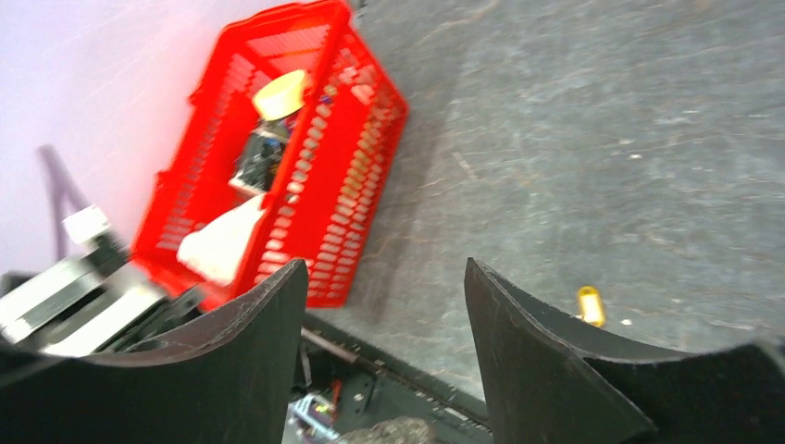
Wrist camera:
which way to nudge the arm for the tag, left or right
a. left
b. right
a. left
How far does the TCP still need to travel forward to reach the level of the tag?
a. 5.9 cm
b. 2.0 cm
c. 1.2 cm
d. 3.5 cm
a. 5.9 cm
